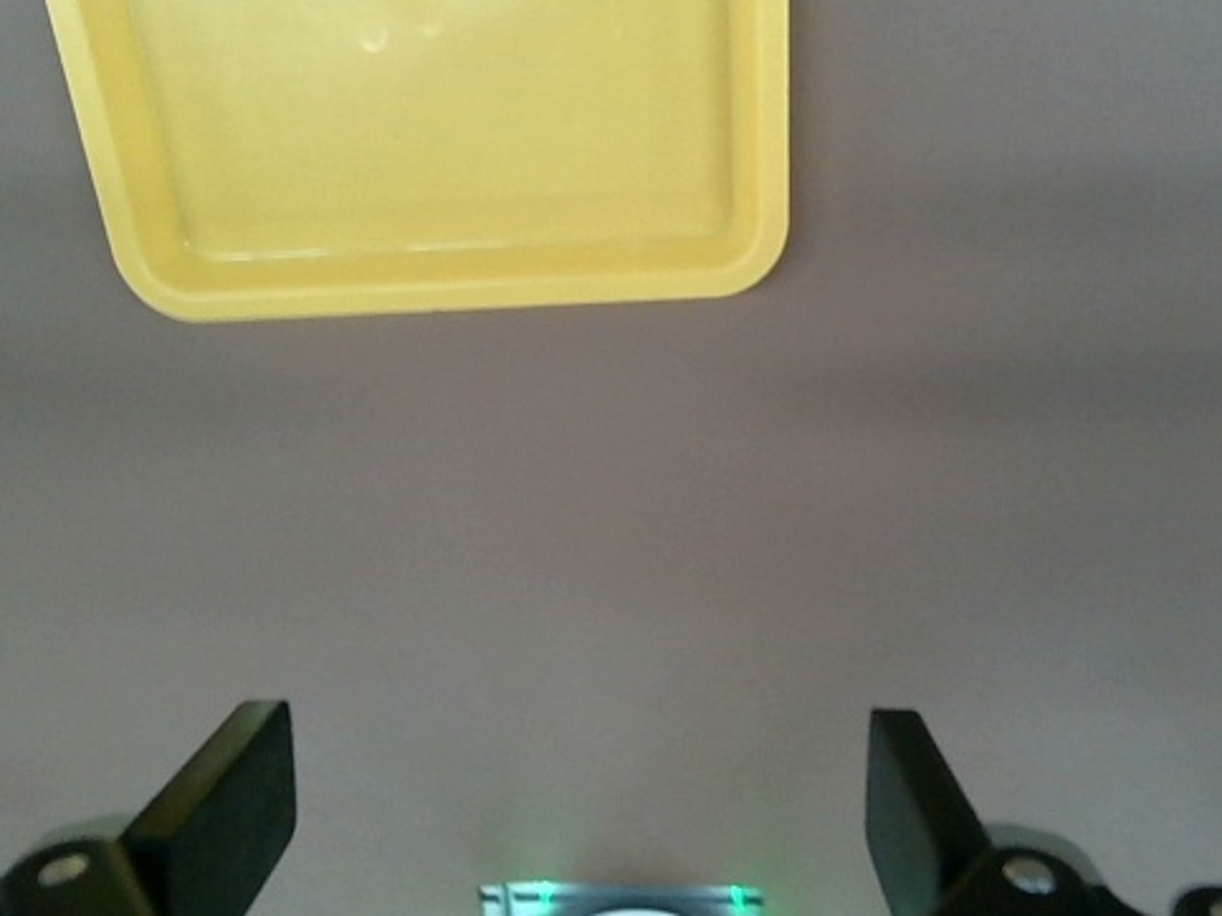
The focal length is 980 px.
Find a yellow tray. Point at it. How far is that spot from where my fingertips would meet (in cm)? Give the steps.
Where the fingertips would meet: at (589, 727), depth ≈ 16.4 cm
Yellow tray: at (765, 64), depth ≈ 45.0 cm
Forward = object depth − fingertip depth = 45.0 − 16.4 = 28.6 cm
Right of the fingertips ≈ 6.2 cm
Down from the fingertips ≈ -20.1 cm
Distance = √(forward² + right² + down²) = √(28.6² + 6.2² + (-20.1)²) = 35.5 cm
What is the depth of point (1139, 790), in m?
0.640
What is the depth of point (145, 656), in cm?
60.9
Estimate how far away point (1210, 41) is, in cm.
46.5
